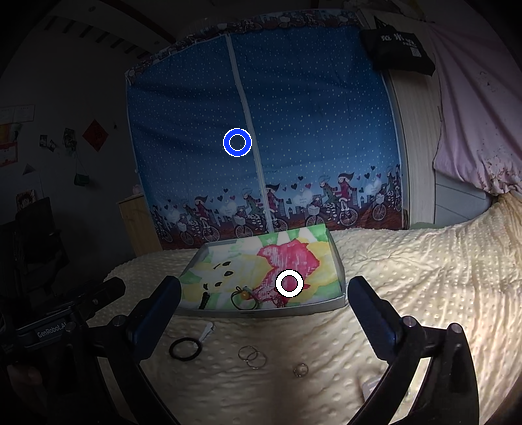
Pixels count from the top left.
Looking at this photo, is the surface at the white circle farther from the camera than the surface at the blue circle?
No.

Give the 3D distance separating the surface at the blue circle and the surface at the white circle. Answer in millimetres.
767 mm.

